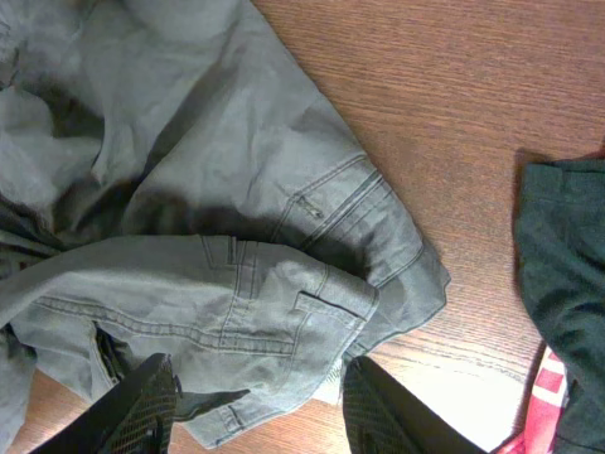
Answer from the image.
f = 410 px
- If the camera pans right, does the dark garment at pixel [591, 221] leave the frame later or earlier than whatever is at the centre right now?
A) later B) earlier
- A
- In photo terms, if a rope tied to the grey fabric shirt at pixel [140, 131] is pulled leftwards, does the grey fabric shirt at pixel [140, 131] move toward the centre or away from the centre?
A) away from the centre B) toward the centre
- A
